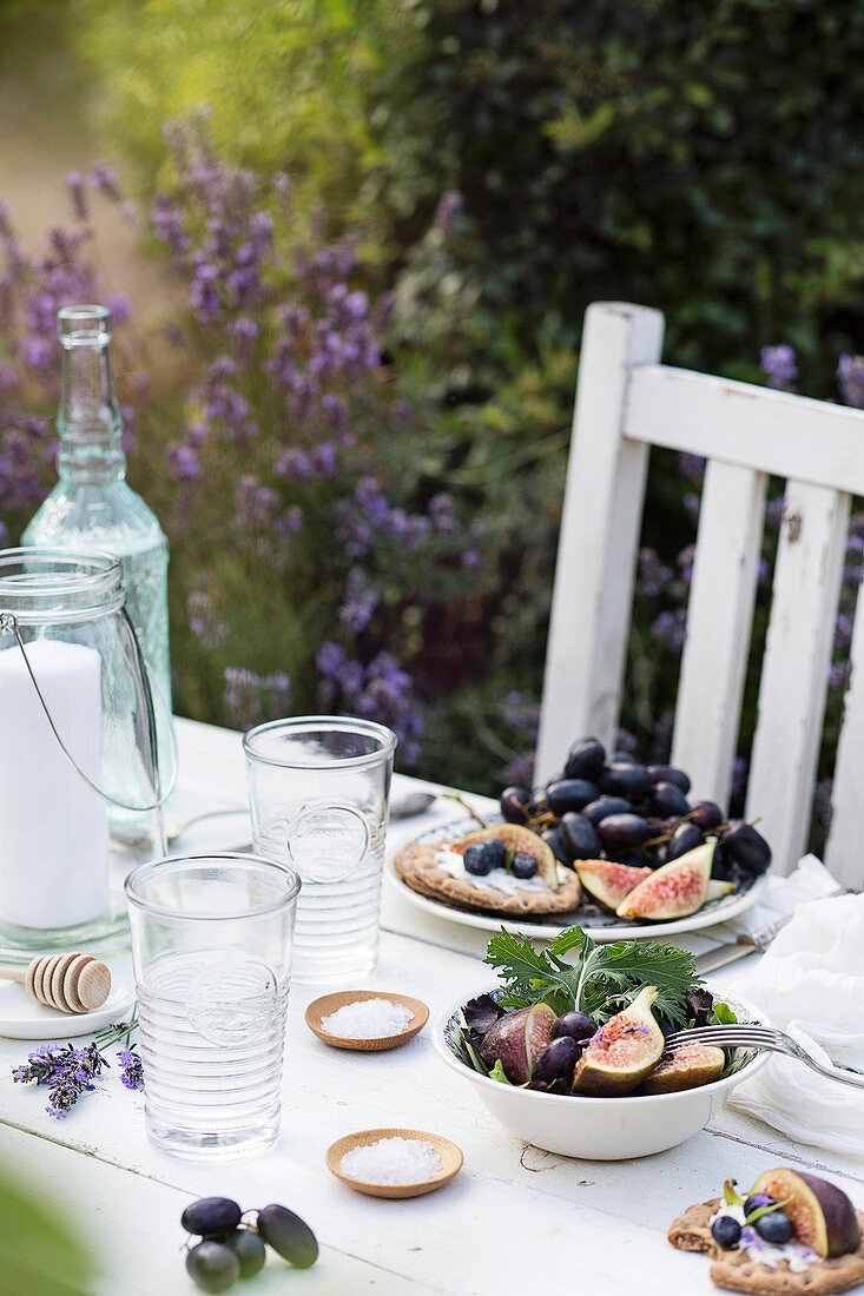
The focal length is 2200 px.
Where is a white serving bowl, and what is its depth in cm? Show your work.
Pixel: (598, 1113)
Edges: (440, 1057), (714, 1111)
Apparent span = √((714 - 440)² + (1111 - 1057)²) = 279 px
Actual span ≈ 11.8 cm
Depth = focal length × actual span / apparent span = 2200 × 11.8 / 279 = 93.0 cm
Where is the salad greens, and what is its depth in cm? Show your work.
Pixel: (592, 973)
Edges: (486, 960), (698, 984)
Apparent span = √((698 - 486)² + (984 - 960)²) = 213 px
Actual span ≈ 9.5 cm
Depth = focal length × actual span / apparent span = 2200 × 9.5 / 213 = 98.1 cm
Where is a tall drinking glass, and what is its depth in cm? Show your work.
Pixel: (211, 999)
Edges: (211, 857), (211, 1155)
Apparent span = 1155 - 857 = 298 px
Actual span ≈ 12.7 cm
Depth = focal length × actual span / apparent span = 2200 × 12.7 / 298 = 93.8 cm
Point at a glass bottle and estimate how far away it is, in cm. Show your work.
Pixel: (104, 489)
Edges: (61, 310), (158, 707)
Apparent span = √((158 - 61)² + (707 - 310)²) = 409 px
Actual span ≈ 23.1 cm
Depth = focal length × actual span / apparent span = 2200 × 23.1 / 409 = 124.3 cm
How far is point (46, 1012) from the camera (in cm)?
104.5
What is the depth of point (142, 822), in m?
1.153
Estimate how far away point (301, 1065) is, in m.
1.019
